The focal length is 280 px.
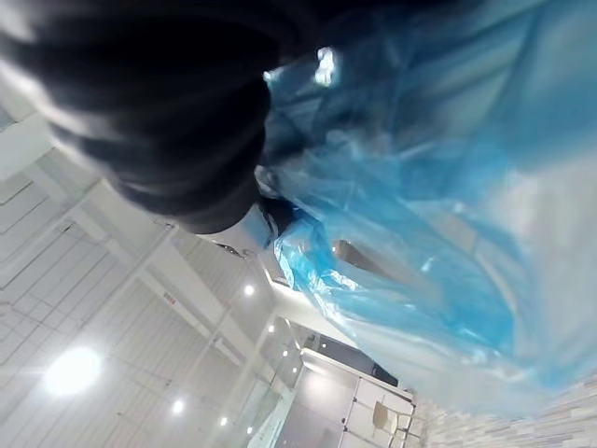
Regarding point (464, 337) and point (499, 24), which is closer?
point (499, 24)

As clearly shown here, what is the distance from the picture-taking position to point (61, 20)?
1.31 inches

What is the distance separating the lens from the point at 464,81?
0.219 ft

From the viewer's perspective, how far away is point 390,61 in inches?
2.72

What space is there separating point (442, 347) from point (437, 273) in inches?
1.35

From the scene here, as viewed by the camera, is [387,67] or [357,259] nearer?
[387,67]

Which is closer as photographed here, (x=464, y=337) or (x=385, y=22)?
(x=385, y=22)

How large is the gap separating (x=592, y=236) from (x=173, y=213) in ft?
0.344

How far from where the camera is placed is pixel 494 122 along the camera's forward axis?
0.068 metres

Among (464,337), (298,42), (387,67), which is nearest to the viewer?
(298,42)

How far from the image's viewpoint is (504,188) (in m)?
0.073

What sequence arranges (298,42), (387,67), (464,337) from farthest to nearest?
(464,337) > (387,67) > (298,42)

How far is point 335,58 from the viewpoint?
0.233 feet

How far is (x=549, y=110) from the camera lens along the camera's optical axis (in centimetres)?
6.2

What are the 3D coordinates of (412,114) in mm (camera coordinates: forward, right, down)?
(72, 31, -31)

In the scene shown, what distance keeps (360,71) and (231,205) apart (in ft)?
0.154

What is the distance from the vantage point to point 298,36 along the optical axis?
0.048 metres

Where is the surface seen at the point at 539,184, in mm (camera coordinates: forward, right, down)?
(69, 62, -13)

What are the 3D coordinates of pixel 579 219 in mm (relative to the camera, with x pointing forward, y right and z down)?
(69, 72, -4)

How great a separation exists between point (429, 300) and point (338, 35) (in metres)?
0.086

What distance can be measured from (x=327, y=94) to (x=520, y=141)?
4.8cm

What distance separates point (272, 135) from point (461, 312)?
86 mm

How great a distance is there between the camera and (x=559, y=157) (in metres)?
0.065
